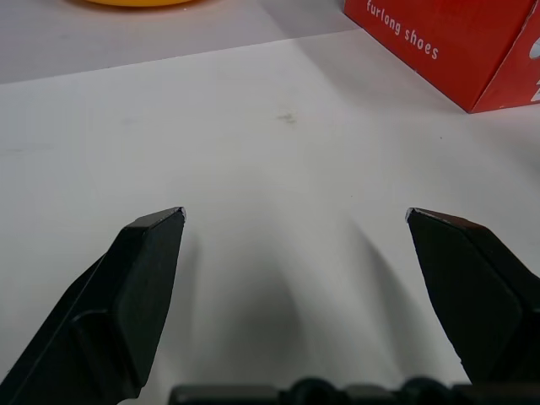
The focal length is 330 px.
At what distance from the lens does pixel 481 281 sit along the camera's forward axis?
0.228 ft

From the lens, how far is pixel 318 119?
18.9cm

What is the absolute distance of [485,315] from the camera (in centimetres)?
6.8

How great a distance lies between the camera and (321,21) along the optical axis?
28.2 centimetres

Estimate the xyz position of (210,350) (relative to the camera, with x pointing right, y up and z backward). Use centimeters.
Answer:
(-2.0, -4.7, -10.7)

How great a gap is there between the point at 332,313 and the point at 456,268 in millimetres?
50

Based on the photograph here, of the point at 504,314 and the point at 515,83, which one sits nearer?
the point at 504,314

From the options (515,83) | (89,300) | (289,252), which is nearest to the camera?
(89,300)

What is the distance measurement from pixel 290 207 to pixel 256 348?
0.061m

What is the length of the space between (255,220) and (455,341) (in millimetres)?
84

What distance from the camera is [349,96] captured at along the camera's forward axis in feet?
0.681

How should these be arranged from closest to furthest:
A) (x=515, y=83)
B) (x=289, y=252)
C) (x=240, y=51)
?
1. (x=289, y=252)
2. (x=515, y=83)
3. (x=240, y=51)

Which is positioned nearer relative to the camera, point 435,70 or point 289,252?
point 289,252

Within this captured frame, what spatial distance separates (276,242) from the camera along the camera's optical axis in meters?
0.135

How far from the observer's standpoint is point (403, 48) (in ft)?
0.777

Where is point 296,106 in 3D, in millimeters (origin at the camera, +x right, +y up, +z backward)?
(15, 57, -196)

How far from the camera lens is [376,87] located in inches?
8.57

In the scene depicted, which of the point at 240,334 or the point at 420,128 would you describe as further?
the point at 420,128

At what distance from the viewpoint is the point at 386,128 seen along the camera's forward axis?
0.616 ft

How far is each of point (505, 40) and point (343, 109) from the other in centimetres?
8.7

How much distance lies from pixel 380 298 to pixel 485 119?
5.71 inches

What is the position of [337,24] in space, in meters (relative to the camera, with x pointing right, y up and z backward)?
(0.056, 0.151, -0.280)

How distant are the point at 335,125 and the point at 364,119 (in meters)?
0.019
